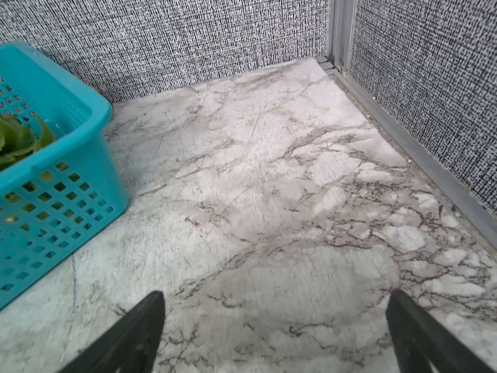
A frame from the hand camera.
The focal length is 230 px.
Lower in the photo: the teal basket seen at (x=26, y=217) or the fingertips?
the fingertips
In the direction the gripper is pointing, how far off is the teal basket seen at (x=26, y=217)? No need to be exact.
about 8 centimeters
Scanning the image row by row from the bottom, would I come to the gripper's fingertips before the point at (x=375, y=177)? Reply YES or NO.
YES
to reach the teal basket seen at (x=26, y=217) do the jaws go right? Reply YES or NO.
NO
